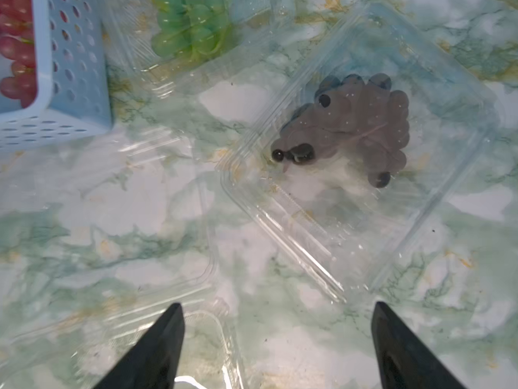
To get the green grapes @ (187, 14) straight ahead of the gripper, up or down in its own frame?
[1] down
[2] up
[2]
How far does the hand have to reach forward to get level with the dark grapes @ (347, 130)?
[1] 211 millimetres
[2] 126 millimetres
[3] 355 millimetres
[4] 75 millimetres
[2]
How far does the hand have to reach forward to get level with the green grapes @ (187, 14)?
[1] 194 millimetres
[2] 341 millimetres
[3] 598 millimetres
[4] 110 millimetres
[1]
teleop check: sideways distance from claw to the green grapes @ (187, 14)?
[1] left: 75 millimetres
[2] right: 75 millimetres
[1]
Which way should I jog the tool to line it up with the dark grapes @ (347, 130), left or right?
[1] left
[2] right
[2]
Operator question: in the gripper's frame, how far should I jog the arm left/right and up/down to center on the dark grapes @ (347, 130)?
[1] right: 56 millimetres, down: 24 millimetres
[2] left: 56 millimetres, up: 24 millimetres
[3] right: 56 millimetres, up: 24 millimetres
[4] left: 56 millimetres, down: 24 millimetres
[3]
